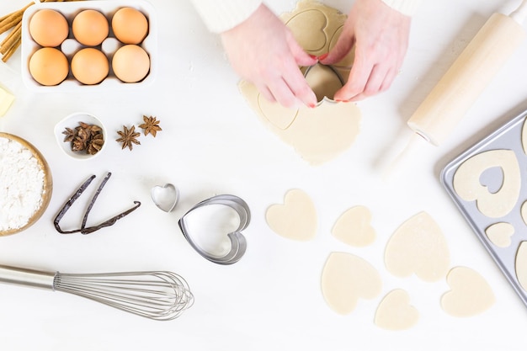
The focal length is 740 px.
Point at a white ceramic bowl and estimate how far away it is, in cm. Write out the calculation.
Location: (72, 125)
Endpoints: (55, 131), (106, 137)
Size in the image = √((106 − 55)² + (137 − 131)²) = 51 px
Physical size ≈ 6.1 cm
Depth = focal length × physical size / size in the image = 740 × 6.1 / 51 = 88.5 cm
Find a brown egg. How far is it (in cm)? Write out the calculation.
Location: (48, 28)
Endpoints: (31, 17), (65, 38)
Size in the image = √((65 − 31)² + (38 − 17)²) = 40 px
Physical size ≈ 4.5 cm
Depth = focal length × physical size / size in the image = 740 × 4.5 / 40 = 83.2 cm
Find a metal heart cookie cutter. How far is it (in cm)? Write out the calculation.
Location: (232, 236)
Endpoints: (216, 263), (228, 194)
Size in the image = √((228 − 216)² + (263 − 194)²) = 70 px
Physical size ≈ 8.3 cm
Depth = focal length × physical size / size in the image = 740 × 8.3 / 70 = 87.7 cm
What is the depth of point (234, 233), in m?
0.885
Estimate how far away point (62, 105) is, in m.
0.901
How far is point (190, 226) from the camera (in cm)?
89.6
